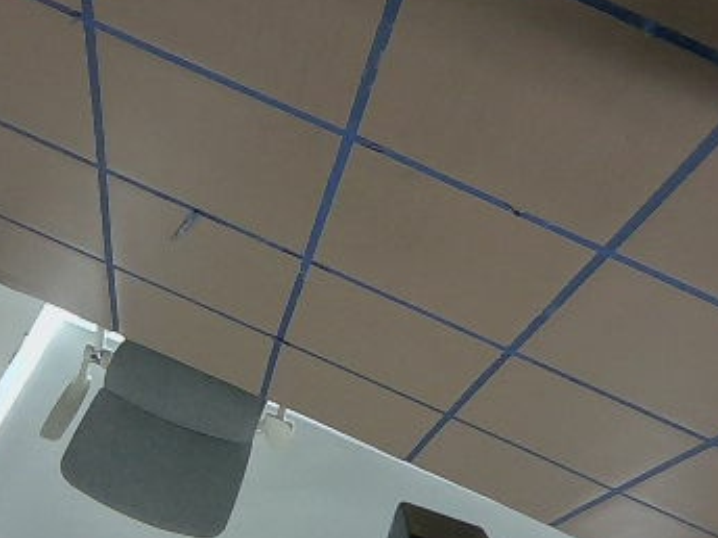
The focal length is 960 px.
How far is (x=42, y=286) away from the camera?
141.3 centimetres

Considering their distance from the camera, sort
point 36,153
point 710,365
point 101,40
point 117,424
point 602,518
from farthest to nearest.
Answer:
point 117,424, point 602,518, point 36,153, point 710,365, point 101,40

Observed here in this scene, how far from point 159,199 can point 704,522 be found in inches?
31.53

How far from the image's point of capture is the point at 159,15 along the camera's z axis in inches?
30.73

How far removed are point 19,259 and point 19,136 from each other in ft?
1.169

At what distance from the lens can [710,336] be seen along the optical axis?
0.877 m

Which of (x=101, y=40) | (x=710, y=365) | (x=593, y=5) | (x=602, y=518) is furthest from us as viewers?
(x=602, y=518)

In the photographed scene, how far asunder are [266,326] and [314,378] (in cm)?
13.0

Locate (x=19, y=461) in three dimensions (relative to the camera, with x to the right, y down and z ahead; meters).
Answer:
(-0.820, 0.467, 2.320)

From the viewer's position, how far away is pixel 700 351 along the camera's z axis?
0.903 m

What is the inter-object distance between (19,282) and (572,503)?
0.868m

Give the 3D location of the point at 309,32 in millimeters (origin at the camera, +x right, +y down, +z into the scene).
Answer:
(-37, -178, 730)

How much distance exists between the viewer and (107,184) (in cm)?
106.3

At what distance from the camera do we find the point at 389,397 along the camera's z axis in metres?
1.281

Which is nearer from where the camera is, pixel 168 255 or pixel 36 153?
pixel 36 153

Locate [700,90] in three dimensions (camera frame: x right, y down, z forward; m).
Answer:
(0.224, -0.117, 0.638)

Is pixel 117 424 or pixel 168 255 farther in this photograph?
pixel 117 424

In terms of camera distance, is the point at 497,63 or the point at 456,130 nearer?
the point at 497,63

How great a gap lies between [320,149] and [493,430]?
0.546 meters

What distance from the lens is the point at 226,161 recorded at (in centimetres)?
92.8

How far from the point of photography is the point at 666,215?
759 millimetres

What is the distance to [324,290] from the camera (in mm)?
1085

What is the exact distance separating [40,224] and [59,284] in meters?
0.179
